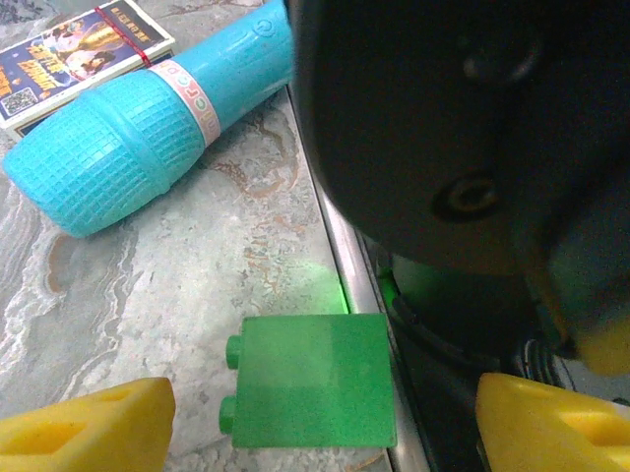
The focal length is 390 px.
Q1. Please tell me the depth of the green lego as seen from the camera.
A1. approx. 9.6cm

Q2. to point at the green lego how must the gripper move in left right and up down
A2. left 0.3cm, down 0.4cm

